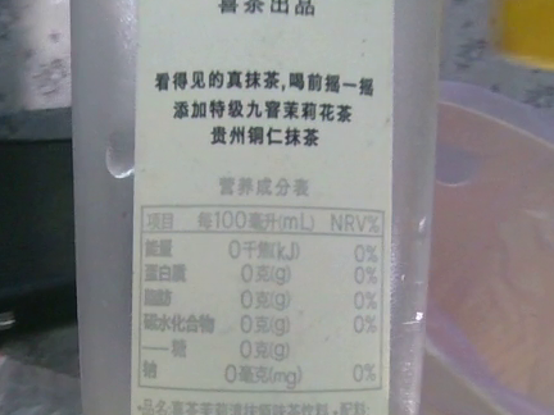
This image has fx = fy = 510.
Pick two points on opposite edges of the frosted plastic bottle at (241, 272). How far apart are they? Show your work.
Real size ≈ 4.7 cm
Opposite edges: (78, 272), (426, 272)
Size in the image = 426 - 78 = 348 px
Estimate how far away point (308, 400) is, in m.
0.061
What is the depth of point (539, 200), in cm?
34.4
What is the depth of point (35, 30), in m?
0.505
